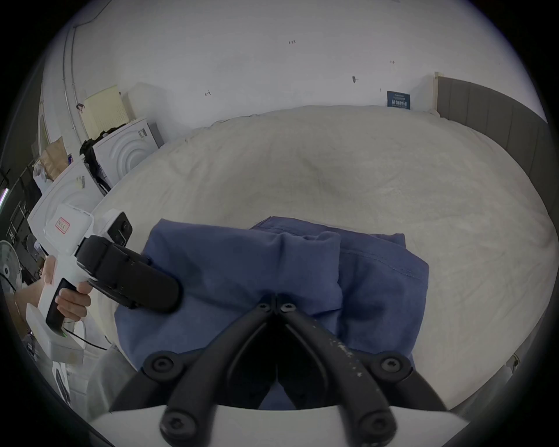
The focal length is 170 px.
Between point [176, 240] and point [278, 197], the one that lies farther from the camera is point [278, 197].
Of point [325, 193] and point [293, 134], the shallower in depth is point [325, 193].
Measured from the camera, point [287, 306] is 3.5 inches away.
The camera sees point [227, 214] at a depth of 7.9 inches.
By my estimate, point [422, 212] is 5.8 inches from the camera.
